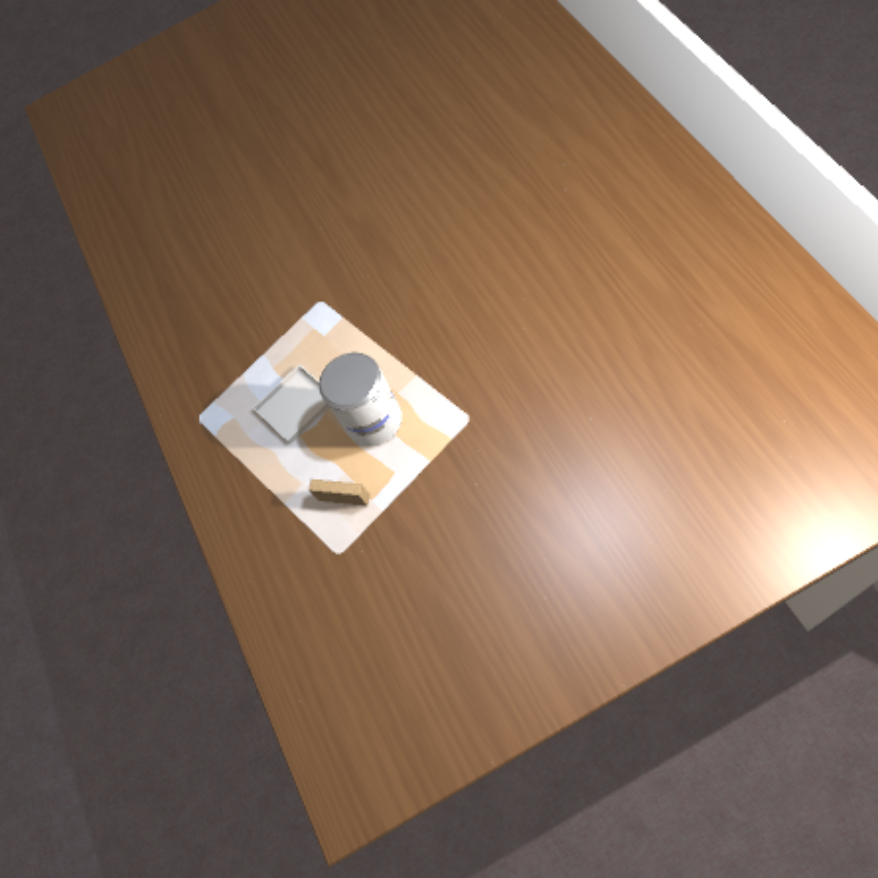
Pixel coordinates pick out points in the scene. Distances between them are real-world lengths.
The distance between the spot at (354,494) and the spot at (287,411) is 0.179 metres.
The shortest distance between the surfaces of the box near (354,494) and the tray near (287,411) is 0.081 metres.
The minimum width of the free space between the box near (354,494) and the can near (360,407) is 0.062 metres.
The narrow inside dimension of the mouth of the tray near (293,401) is 0.069 metres.
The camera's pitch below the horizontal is 63°.
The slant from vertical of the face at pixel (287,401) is 89°.
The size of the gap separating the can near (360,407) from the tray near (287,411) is 0.025 metres.
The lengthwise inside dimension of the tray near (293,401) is 0.081 metres.
